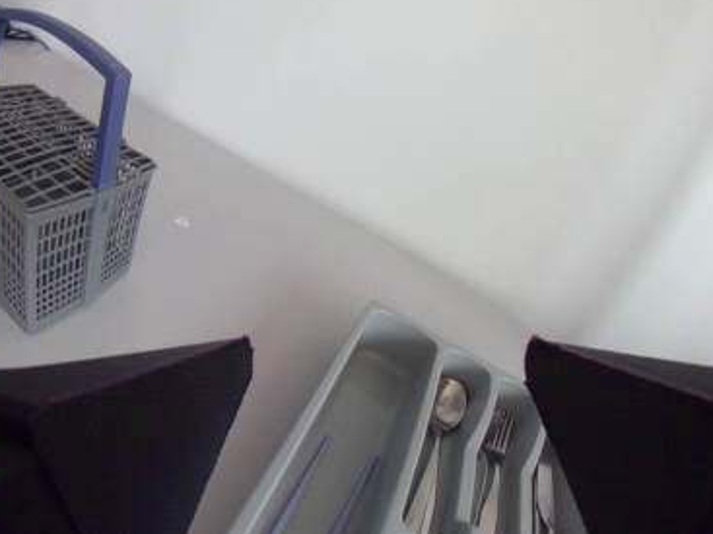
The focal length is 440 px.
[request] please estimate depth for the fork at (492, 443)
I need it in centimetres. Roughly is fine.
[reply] 41 cm.
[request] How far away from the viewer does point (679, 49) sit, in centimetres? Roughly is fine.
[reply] 50 cm.
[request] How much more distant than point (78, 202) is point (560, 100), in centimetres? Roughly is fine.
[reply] 33 cm.
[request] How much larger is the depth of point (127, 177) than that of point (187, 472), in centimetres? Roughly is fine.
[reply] 24 cm.
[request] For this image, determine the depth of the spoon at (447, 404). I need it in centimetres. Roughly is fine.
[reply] 42 cm.
